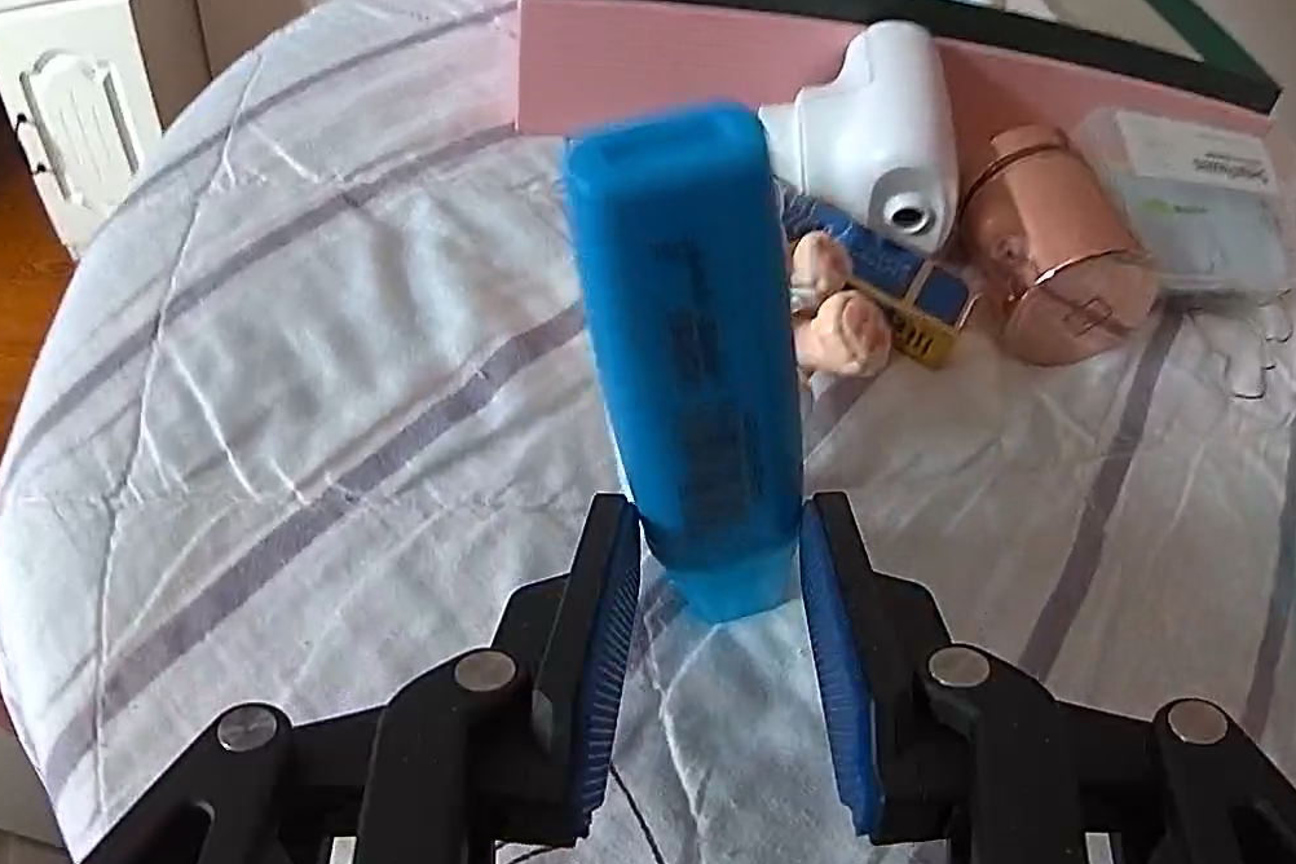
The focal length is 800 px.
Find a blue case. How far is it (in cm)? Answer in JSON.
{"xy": [674, 199], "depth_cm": 8.3}
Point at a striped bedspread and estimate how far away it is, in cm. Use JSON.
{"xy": [308, 427], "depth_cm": 14.9}
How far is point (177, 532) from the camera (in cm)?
12.7
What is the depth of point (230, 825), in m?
0.049
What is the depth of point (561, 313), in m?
0.183
